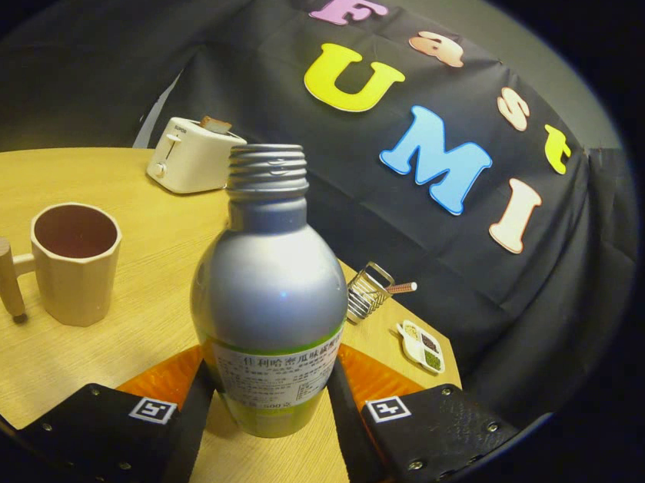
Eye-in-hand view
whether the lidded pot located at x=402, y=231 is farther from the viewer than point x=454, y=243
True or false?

I'd need a view that shows the lidded pot, and this one doesn't.

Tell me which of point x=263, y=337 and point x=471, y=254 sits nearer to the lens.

Point x=263, y=337

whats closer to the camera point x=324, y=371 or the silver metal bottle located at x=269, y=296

The silver metal bottle located at x=269, y=296

